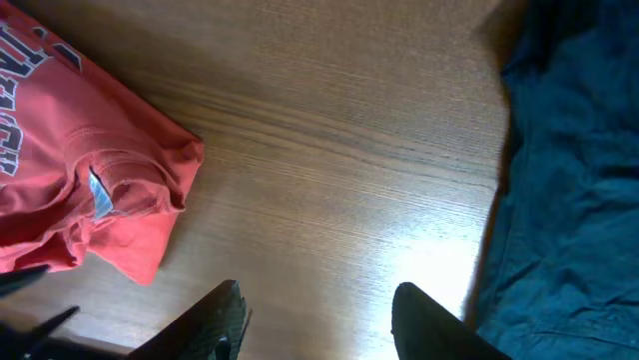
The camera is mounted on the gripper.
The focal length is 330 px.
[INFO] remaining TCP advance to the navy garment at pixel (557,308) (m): 0.145
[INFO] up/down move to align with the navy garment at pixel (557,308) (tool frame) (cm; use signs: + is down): 15.6
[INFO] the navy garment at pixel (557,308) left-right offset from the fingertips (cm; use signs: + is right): 21.7
